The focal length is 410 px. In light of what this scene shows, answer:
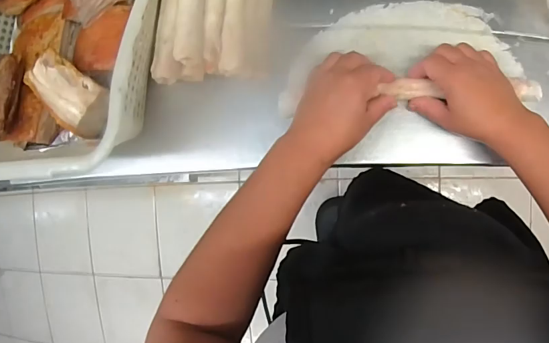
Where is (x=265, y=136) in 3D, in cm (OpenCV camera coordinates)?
(-1.0, -3.7, 43.2)

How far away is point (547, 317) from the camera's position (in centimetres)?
16.0

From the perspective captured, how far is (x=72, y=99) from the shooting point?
383mm

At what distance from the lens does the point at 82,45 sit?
402mm

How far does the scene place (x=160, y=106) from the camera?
0.430m

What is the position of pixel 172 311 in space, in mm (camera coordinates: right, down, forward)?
(-84, 102, 299)

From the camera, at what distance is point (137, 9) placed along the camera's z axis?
1.080ft

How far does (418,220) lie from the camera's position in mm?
338

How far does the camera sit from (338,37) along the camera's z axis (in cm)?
40.5

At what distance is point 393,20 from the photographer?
392 millimetres

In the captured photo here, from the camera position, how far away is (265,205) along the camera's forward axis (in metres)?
0.323

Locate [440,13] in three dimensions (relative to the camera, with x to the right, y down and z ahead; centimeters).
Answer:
(16.3, -17.2, 38.5)
